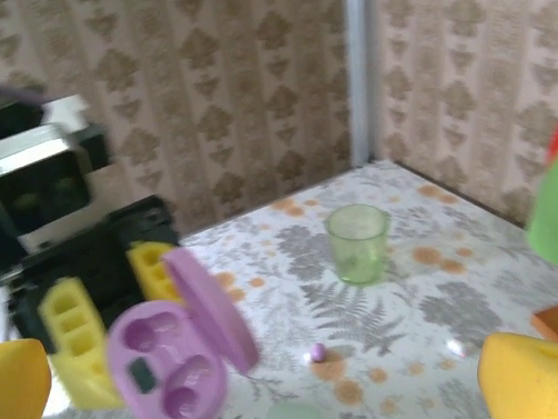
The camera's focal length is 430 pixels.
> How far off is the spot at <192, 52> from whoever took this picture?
71.6 cm.
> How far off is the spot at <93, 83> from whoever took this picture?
66.3 cm.
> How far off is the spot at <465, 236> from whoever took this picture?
67.9 cm.
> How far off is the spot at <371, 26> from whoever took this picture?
81.9 cm.
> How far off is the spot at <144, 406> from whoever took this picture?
16.4 cm.
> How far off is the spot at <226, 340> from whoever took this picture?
15.6 cm.
